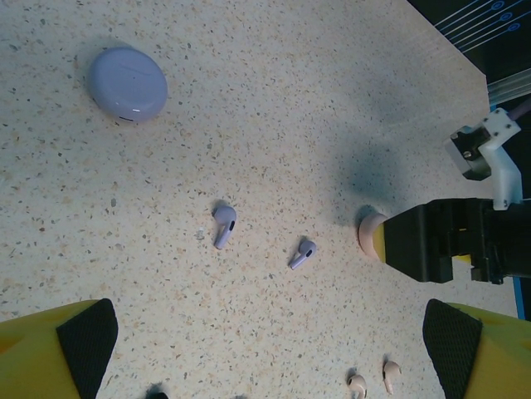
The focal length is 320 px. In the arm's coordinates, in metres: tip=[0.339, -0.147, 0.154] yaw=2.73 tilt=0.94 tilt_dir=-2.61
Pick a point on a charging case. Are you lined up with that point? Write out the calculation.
Charging case: at (128, 86)
Going straight down, the gripper lands at: (128, 294)
Offset right in the image ≈ -0.020 m
Offset up in the image ≈ 0.129 m
Image right, in the arm's axes = (cos(yaw), sin(yaw)) = (cos(2.73), sin(2.73)) = (-0.916, 0.400)
Image up, in the arm's axes = (-sin(yaw), cos(yaw)) = (-0.400, -0.916)
Move = offset right × image right + offset up × image up = -0.020 × (-0.916, 0.400) + 0.129 × (-0.400, -0.916) = (-0.033, -0.126) m
Target = tip + move = (0.339, -0.147) + (-0.033, -0.126) = (0.306, -0.273) m
Length of the move = √((-0.033)² + (-0.126)²) = 0.130 m
Lined up (within 0.02 m)? 0.130 ≥ 0.02, so no
